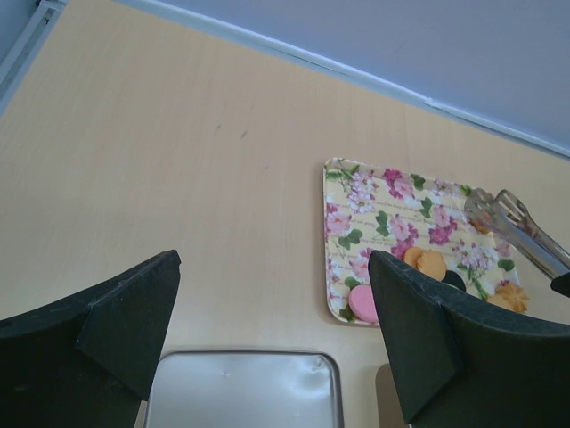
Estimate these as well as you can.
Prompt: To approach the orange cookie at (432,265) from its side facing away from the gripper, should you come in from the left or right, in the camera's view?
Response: right

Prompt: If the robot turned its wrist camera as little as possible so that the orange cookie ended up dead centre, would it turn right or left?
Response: right

